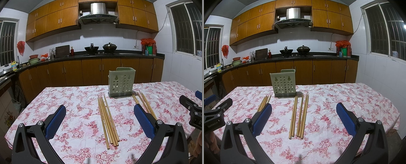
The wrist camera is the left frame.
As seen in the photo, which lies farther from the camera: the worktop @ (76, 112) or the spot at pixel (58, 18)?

The spot at pixel (58, 18), I'd say.

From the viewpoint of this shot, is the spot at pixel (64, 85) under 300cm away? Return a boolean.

True

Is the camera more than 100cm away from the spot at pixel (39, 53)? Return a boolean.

True

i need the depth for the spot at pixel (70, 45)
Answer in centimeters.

Somewhere near 186.7cm.

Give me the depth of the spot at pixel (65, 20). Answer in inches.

51.2in, roughly.

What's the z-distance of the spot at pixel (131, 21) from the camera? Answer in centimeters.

Depth: 138.9cm.

